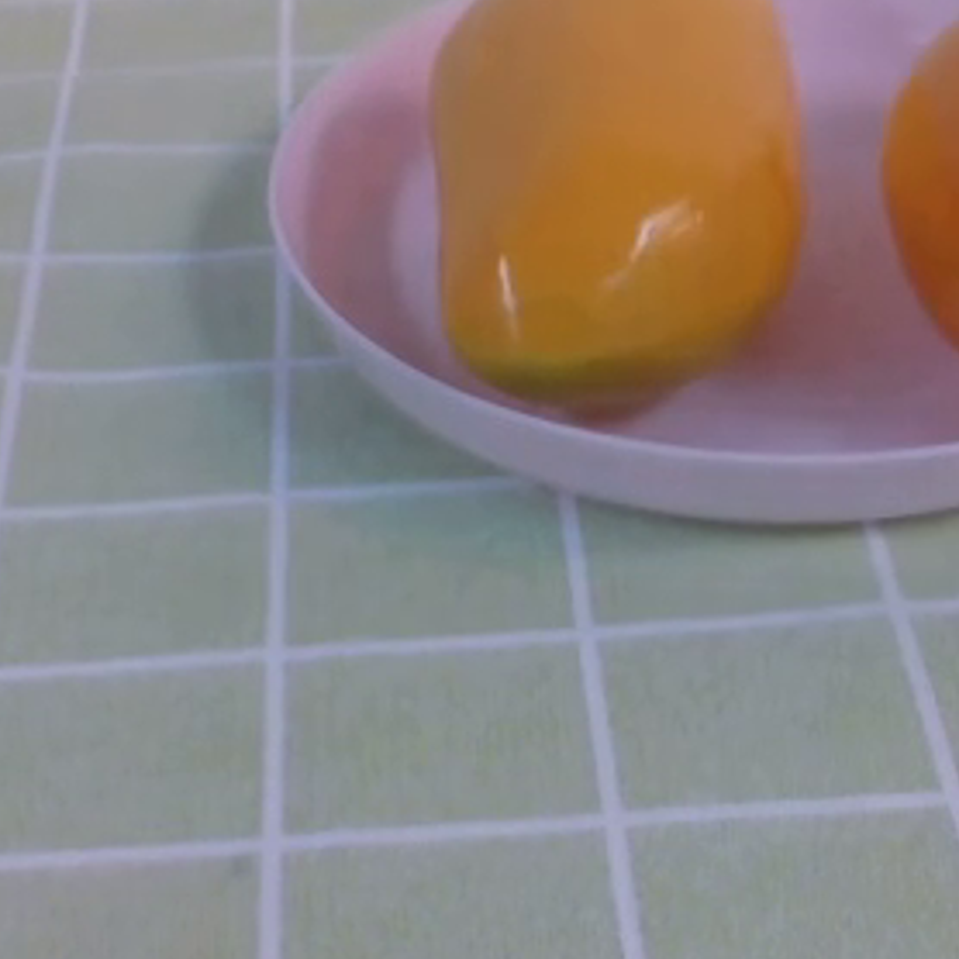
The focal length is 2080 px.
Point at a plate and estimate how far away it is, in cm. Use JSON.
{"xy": [850, 419], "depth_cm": 35.9}
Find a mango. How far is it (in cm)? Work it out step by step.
Location: (619, 153)
Endpoints: (437, 170), (802, 153)
Size in pixels = √((802 - 437)² + (170 - 153)²) = 365 px
Actual size ≈ 6.1 cm
Depth = focal length × actual size / size in pixels = 2080 × 6.1 / 365 = 34.8 cm
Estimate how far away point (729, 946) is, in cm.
27.7
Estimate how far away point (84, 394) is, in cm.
38.0
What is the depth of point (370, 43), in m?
0.478
